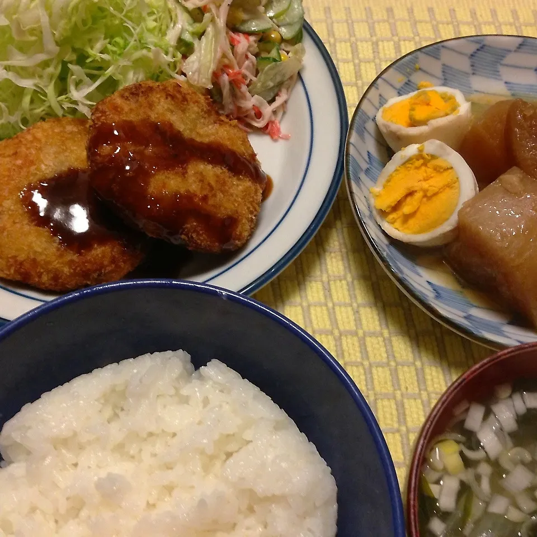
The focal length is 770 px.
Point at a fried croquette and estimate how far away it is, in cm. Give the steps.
Position in the image: (175, 165)
Edges: (101, 102), (252, 231)
Size in pixels = sqrt((252 - 101)**2 + (231 - 102)**2) = 199 px
Real size ~ 8.6 cm
Distance from the camera = focal length * real size / size in pixels = 770 * 8.6 / 199 = 33.3 cm
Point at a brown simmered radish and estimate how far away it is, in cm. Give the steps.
Position in the image: (488, 145)
Edges: (480, 189), (497, 102)
Size in pixels = sqrt((497 - 480)**2 + (189 - 102)**2) = 89 px
Real size ~ 4.3 cm
Distance from the camera = focal length * real size / size in pixels = 770 * 4.3 / 89 = 37.2 cm
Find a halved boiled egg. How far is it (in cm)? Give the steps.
Position in the image: (423, 193)
Edges: (392, 236), (453, 150)
Size in pixels = sqrt((453 - 392)**2 + (236 - 150)**2) = 105 px
Real size ~ 4.8 cm
Distance from the camera = focal length * real size / size in pixels = 770 * 4.8 / 105 = 35.2 cm
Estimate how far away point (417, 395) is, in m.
0.32
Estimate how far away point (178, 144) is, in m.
0.34
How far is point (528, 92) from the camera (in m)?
0.40
